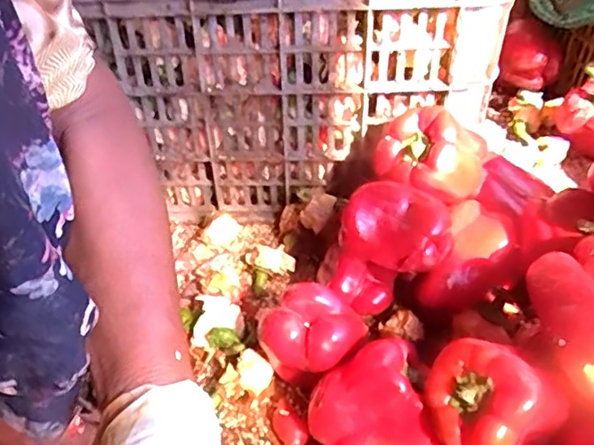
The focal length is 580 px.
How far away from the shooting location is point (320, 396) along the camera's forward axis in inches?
17.72

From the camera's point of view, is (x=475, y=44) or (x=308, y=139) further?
(x=308, y=139)

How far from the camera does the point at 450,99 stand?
60.4 centimetres

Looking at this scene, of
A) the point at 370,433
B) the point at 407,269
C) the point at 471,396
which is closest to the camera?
the point at 471,396

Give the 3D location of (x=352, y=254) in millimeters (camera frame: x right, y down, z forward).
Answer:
(50, 29, 530)

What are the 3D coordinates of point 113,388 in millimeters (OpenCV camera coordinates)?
(-82, 75, 255)

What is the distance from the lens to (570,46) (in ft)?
2.82

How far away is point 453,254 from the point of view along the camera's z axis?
20.78 inches

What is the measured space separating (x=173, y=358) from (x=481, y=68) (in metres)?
0.46

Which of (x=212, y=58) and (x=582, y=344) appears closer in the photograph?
(x=582, y=344)

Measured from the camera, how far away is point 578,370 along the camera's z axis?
0.40m

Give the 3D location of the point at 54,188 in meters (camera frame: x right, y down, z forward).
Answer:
(-0.083, -0.012, 0.197)

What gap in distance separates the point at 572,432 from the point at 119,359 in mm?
301

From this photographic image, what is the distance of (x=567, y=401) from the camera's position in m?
0.40

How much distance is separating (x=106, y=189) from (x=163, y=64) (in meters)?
0.33

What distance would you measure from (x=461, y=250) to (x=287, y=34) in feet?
0.85

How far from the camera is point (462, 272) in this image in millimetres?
533

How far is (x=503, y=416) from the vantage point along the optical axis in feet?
1.20

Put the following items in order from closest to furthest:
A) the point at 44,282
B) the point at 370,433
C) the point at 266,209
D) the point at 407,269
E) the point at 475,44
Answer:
the point at 44,282
the point at 370,433
the point at 407,269
the point at 475,44
the point at 266,209

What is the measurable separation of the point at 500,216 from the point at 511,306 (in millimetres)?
86

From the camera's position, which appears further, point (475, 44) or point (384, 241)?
point (475, 44)

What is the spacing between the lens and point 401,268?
0.51 m

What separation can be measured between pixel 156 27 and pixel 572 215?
40.7 centimetres
